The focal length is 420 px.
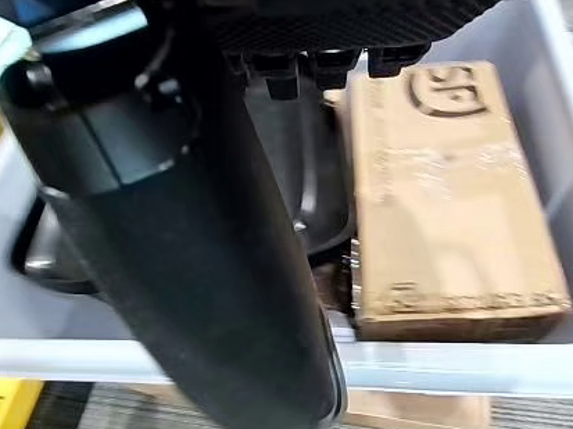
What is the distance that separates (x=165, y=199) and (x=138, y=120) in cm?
1.1

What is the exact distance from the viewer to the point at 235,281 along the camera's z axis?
0.07 metres

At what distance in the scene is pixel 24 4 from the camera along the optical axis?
0.05 meters

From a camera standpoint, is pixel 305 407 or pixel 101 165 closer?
pixel 101 165

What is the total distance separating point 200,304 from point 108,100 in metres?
0.03

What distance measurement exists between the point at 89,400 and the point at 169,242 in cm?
83.1

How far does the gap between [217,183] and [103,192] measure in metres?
0.01

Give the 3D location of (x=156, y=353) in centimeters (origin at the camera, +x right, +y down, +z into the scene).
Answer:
(-2.3, 2.5, 7.6)

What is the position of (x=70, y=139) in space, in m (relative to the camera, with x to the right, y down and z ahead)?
(-0.027, -0.009, 0.053)

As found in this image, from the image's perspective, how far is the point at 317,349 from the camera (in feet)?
0.28

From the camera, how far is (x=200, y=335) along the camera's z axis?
0.07 meters

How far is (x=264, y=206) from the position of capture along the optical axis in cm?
7.1

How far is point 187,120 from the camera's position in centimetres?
5.7

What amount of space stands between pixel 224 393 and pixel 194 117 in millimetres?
54

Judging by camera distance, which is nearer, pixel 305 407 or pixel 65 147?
pixel 65 147

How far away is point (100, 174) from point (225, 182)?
17mm

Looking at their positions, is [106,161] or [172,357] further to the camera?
[172,357]

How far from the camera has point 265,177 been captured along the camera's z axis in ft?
0.24

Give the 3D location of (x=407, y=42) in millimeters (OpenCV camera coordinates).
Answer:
(20, -28, 68)

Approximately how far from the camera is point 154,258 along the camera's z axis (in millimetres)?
62

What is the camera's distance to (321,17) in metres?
0.06
